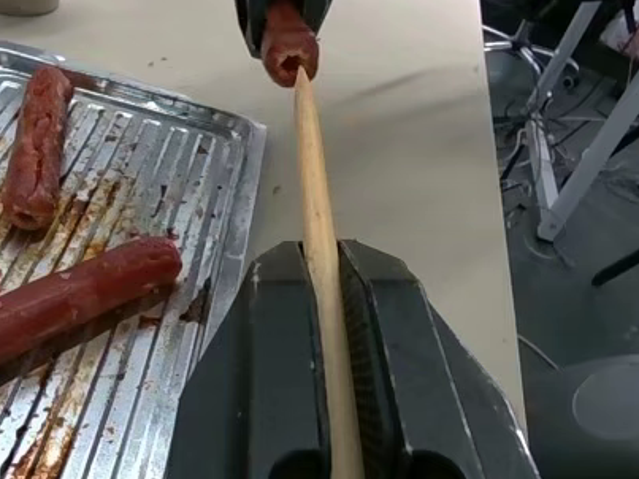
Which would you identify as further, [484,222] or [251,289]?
[484,222]

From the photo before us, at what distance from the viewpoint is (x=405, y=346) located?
0.229 ft

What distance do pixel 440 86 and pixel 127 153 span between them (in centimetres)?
21.6

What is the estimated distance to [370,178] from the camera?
11.40 inches

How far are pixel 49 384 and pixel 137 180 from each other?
0.329ft

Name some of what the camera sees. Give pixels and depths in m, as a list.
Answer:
- sausage (289, 38): 0.176 m

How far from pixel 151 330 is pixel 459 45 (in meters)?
0.354

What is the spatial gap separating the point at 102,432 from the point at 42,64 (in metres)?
0.192

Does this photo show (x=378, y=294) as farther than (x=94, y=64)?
No

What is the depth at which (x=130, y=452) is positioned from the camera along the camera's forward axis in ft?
0.525

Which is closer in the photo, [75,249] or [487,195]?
[75,249]

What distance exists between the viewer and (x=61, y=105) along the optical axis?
0.252m

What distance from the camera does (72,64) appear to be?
0.287 m

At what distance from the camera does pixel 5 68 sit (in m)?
0.278

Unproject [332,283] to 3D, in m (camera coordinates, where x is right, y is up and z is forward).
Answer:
(0.002, -0.006, 0.090)

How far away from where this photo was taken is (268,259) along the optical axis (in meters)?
0.088

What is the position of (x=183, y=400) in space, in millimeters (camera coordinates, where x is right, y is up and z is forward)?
(-15, -17, 66)

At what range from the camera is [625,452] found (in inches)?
14.23
